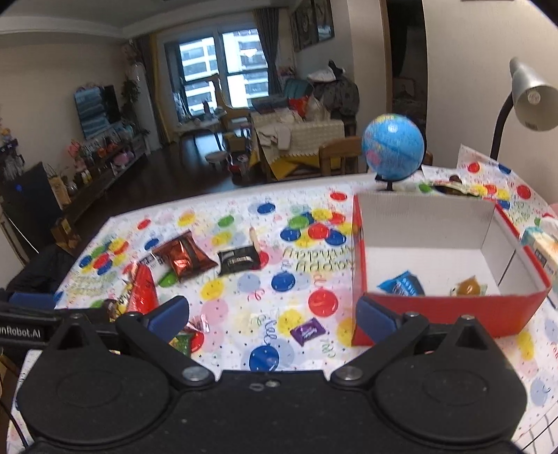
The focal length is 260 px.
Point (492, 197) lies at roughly 49.9 cm from the camera.
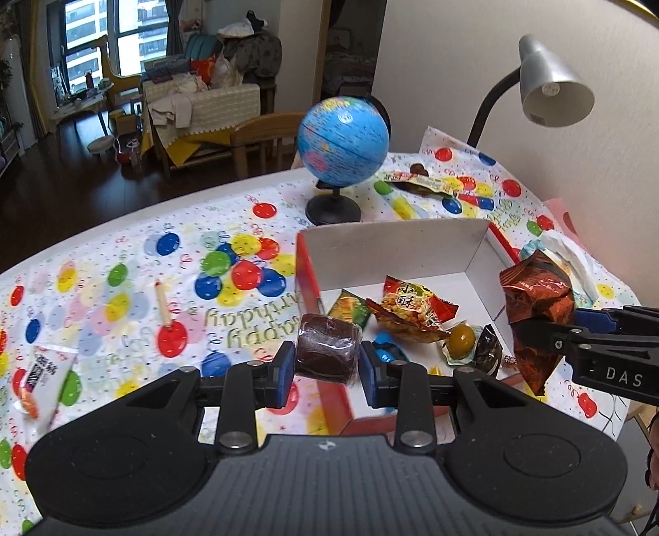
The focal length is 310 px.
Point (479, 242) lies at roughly 42.3 cm from the camera.
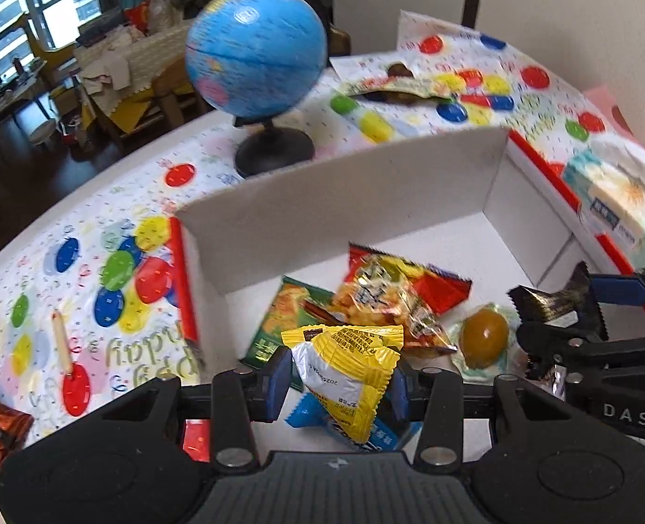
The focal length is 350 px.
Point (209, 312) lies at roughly 21.5 cm from the camera.
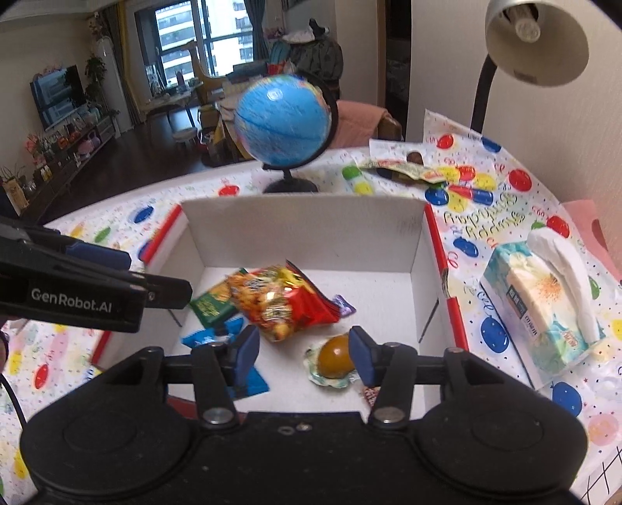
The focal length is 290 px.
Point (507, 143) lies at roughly 55.9 cm from the camera.
